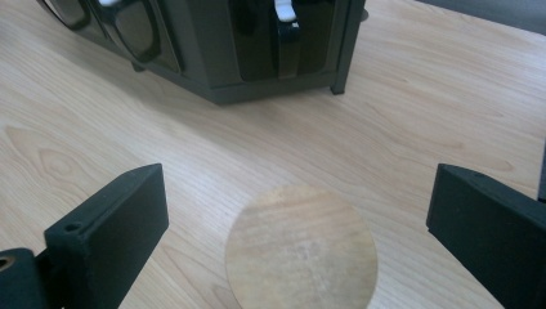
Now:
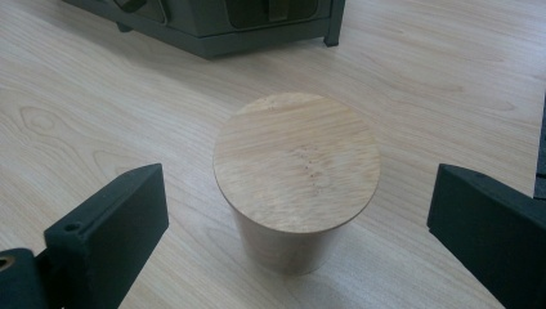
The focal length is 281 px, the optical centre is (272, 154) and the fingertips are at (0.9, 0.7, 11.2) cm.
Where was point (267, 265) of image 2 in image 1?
out of view
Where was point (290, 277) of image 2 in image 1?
out of view
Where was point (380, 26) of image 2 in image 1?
[386, 74]
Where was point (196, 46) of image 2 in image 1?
[207, 95]
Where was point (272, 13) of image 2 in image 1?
[282, 71]
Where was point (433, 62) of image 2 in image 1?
[435, 115]
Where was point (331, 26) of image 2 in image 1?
[338, 78]
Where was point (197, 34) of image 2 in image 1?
[209, 85]
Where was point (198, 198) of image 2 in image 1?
[206, 254]
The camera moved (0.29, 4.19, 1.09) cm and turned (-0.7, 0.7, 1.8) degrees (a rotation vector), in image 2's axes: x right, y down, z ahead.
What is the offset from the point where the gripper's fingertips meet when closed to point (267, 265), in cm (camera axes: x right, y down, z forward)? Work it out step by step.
Same point in image 1: out of view, so can't triangulate
Estimated depth ≈ 15.6 cm
Right of the camera = (x − centre x) × depth ÷ focal length = (267 − 272) × 15.6 ÷ 281 = -0.3 cm
Down from the camera = (y − centre y) × depth ÷ focal length = (265 − 154) × 15.6 ÷ 281 = 6.2 cm
Offset = (right, down, depth) − fingertips = (-0.3, 6.2, 15.6) − (0.9, 0.7, 11.2) = (-1.2, 5.5, 4.4) cm
Between the fingers? no
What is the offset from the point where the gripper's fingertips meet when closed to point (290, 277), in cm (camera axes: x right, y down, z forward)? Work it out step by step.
Same point in image 1: out of view, so can't triangulate
Estimated depth ≈ 16.3 cm
Right of the camera = (x − centre x) × depth ÷ focal length = (290 − 272) × 16.3 ÷ 281 = 1.0 cm
Down from the camera = (y − centre y) × depth ÷ focal length = (277 − 154) × 16.3 ÷ 281 = 7.1 cm
Offset = (right, down, depth) − fingertips = (1.0, 7.1, 16.3) − (0.9, 0.7, 11.2) = (0.1, 6.4, 5.1) cm
Between the fingers? no
